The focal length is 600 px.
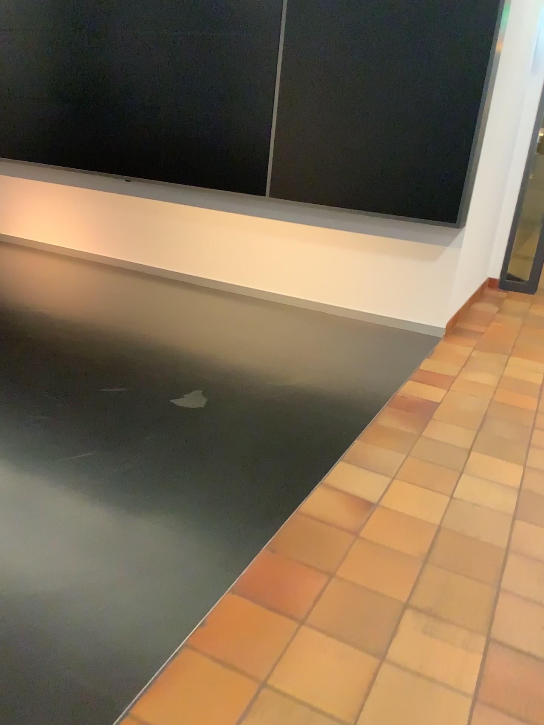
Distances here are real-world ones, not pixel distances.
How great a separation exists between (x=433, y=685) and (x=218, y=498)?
1025mm

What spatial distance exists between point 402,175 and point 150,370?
2289 mm

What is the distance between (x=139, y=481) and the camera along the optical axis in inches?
94.3

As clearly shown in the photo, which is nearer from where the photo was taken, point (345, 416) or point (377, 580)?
point (377, 580)

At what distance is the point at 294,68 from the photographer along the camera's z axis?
4453 millimetres

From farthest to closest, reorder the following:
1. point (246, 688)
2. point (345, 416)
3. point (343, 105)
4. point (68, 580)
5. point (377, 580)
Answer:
point (343, 105)
point (345, 416)
point (377, 580)
point (68, 580)
point (246, 688)

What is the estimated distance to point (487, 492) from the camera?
257 cm

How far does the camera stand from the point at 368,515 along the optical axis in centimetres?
233

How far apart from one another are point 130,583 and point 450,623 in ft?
3.23

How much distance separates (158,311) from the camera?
4.66 meters

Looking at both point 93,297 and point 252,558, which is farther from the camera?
point 93,297

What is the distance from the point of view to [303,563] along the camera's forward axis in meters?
2.03

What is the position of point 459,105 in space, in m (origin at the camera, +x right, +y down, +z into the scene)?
(1.26, -1.67, 4.02)

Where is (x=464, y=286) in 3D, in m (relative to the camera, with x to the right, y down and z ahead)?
(1.53, -0.54, 4.74)

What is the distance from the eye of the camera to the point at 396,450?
113 inches

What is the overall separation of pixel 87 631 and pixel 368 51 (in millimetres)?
4016

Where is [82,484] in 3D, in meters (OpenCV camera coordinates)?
(-0.73, 0.50, 2.33)

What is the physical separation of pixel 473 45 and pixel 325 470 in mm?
3006

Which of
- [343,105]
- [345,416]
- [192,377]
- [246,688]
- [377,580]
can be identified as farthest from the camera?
[343,105]

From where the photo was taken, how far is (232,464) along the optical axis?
260cm

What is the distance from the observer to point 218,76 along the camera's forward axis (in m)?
4.77

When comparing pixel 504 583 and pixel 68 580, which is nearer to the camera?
pixel 68 580

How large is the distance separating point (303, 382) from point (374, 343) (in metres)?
1.04
